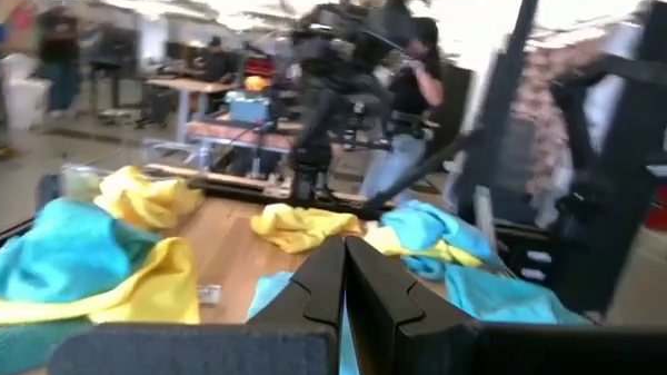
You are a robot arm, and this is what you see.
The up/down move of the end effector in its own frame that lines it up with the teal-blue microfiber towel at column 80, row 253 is 4.5 inches down.
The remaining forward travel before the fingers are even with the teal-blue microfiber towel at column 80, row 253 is 7.9 inches.
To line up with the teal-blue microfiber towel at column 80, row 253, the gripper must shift left.
